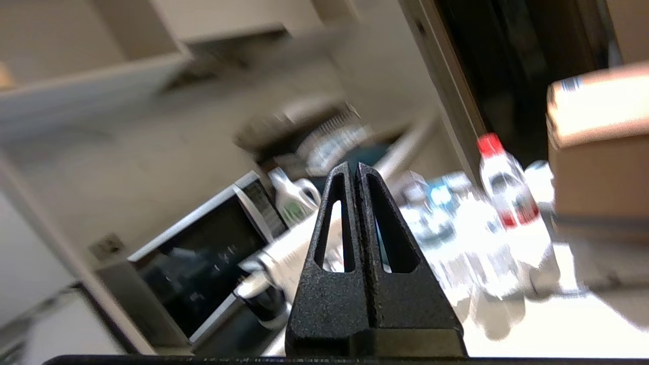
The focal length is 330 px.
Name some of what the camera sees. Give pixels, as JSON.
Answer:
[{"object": "microwave", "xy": [203, 254]}, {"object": "red-capped bottle", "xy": [499, 187]}]

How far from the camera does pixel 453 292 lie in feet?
1.883

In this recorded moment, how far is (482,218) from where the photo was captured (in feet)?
1.651

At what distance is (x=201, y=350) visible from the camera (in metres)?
0.796
